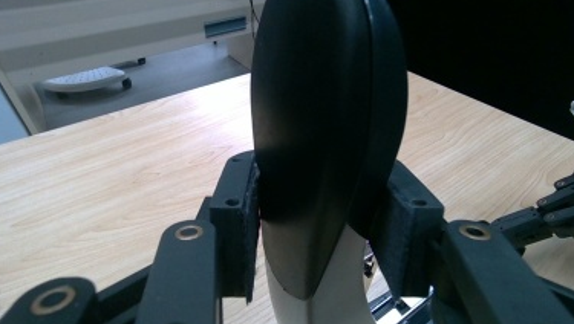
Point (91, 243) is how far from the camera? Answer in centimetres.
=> Maybe 32 cm.
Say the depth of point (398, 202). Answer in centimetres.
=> It's about 8 cm away.
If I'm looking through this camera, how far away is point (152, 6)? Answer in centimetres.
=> It's 133 cm away.
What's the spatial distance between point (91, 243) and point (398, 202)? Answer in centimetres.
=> The distance is about 33 cm.
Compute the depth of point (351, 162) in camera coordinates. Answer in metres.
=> 0.07 m.
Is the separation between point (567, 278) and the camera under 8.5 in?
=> no
